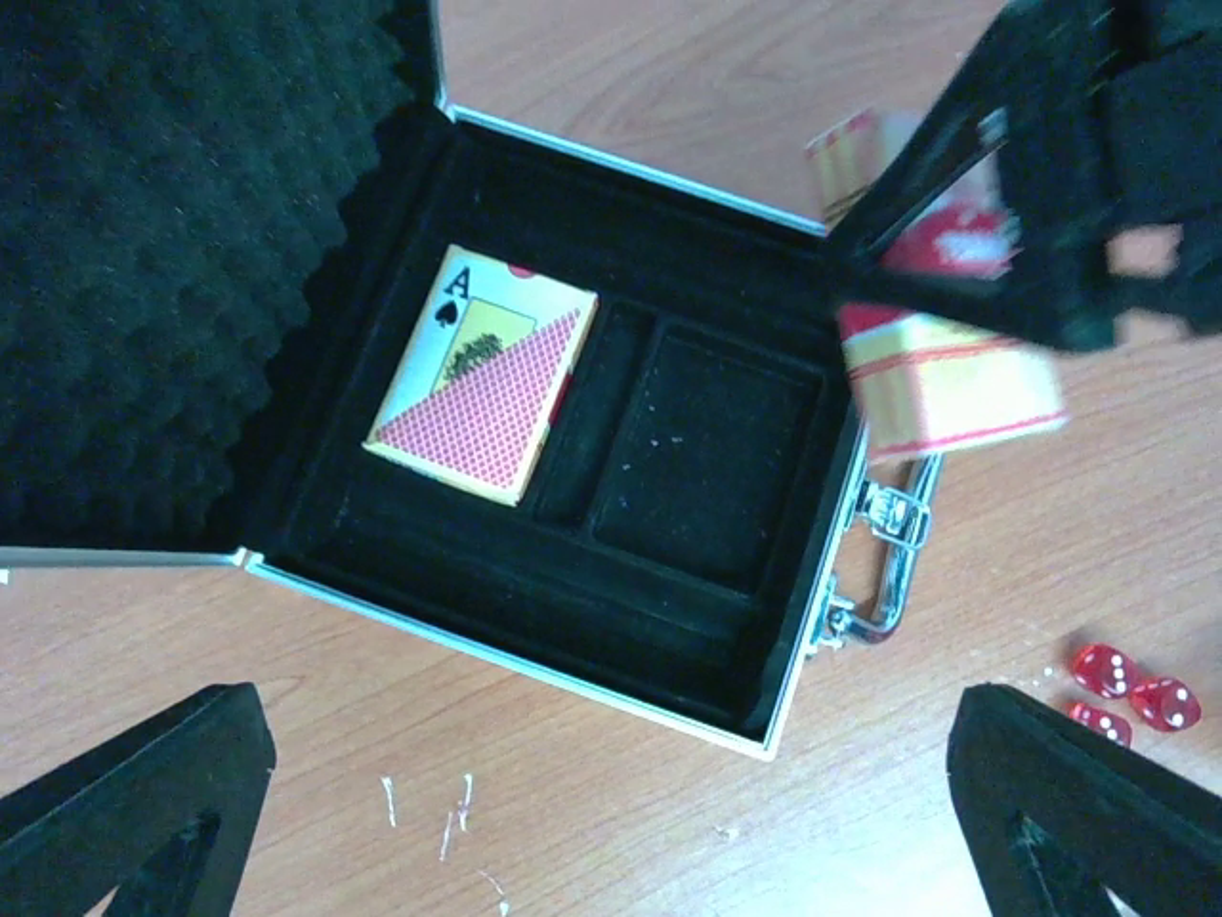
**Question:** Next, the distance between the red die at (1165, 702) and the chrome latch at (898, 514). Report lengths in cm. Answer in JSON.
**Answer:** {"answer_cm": 12.2}

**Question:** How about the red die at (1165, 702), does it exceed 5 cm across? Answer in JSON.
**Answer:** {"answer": false}

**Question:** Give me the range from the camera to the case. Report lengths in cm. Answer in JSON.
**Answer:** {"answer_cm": 28.8}

